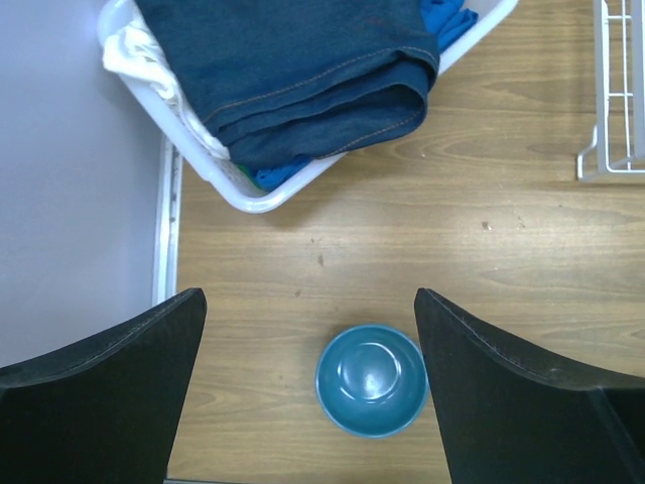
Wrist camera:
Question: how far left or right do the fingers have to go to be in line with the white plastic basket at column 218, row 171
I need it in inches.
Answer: left 3.7

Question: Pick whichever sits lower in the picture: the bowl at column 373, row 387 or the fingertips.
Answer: The bowl at column 373, row 387.

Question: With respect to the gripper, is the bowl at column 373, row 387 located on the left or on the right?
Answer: right

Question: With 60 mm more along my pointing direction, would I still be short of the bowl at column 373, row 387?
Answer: Yes.

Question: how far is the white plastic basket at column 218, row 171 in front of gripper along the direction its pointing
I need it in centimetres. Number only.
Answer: 20.8

